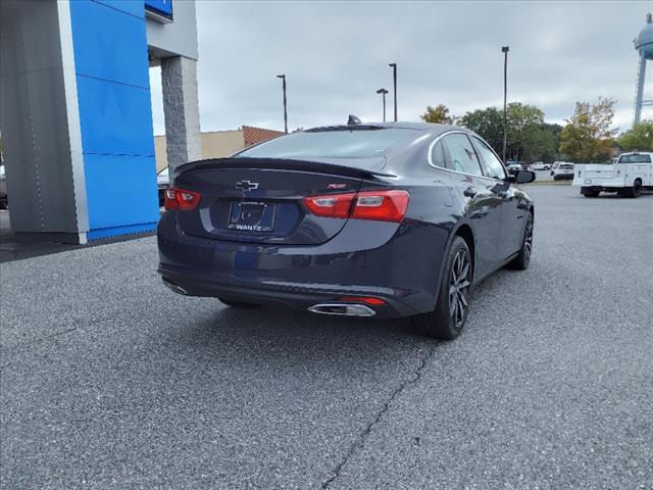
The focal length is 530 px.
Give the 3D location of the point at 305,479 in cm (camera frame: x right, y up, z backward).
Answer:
(-8, -95, -214)

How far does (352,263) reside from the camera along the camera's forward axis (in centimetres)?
296

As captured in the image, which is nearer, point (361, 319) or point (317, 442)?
point (317, 442)

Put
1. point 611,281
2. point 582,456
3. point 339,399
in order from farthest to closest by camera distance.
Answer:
point 611,281
point 339,399
point 582,456

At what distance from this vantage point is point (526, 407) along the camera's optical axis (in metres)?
2.71

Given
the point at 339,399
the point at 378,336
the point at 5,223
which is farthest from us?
the point at 5,223

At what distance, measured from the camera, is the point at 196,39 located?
15.2 meters

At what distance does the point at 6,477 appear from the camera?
7.26 ft

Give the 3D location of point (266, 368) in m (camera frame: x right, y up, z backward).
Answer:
(-0.37, -0.76, -3.27)

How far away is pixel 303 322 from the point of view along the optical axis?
4133 mm

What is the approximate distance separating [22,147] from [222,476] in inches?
343

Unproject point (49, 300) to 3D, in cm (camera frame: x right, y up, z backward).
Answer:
(-265, -53, -506)

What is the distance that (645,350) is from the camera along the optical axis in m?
3.49

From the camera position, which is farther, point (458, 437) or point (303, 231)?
point (303, 231)

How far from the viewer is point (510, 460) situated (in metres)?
2.24

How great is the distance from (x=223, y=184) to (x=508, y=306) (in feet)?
9.00

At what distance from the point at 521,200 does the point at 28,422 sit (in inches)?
193

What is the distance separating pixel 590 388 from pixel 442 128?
226cm

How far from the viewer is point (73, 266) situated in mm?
6727

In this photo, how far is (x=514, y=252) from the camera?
5.56m

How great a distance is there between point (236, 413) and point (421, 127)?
2.58 meters

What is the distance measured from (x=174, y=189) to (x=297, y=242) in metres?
1.11

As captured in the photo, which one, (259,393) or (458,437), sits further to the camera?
(259,393)
